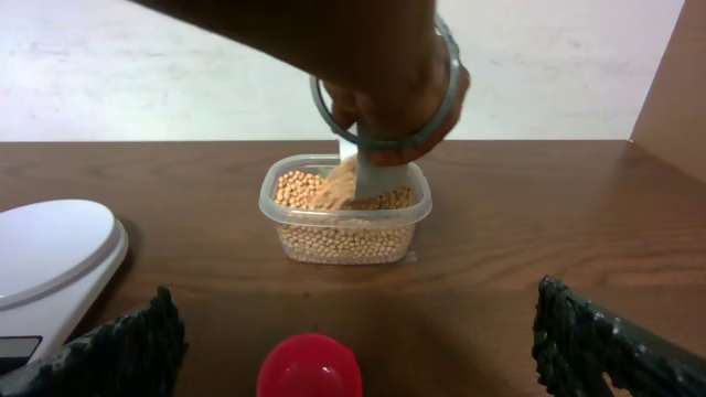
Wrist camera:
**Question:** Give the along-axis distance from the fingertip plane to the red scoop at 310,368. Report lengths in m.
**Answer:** Around 0.10 m forward.

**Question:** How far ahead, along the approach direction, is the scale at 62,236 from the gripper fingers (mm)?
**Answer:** The scale at 62,236 is 195 mm ahead.

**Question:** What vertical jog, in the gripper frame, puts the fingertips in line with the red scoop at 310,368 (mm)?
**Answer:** Go 133 mm down.

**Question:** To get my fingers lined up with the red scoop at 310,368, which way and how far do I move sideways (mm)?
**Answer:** 27 mm to the left or so.

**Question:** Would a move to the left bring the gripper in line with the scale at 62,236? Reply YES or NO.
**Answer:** YES.

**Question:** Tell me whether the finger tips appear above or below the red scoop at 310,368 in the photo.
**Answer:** The finger tips appear above the red scoop at 310,368 in the photo.

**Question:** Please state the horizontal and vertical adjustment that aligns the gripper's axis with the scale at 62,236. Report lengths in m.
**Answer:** It's 0.25 m to the left and 0.09 m down.

